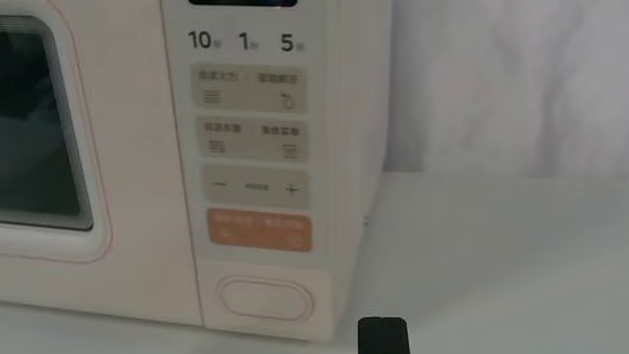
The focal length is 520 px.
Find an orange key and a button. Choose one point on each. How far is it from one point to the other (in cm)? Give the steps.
Orange key: at (259, 230), depth ≈ 28.9 cm
Button: at (265, 300), depth ≈ 31.0 cm
Offset in the image plane ≈ 4.5 cm
Depth offset = 31.0 - 28.9 = 2.1 cm
Total distance = √(offset in the image plane² + depth offset²) = √(4.5² + 2.1²) = 5.0 cm
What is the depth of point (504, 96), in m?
0.59
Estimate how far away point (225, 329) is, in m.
0.33
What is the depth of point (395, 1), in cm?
56.2
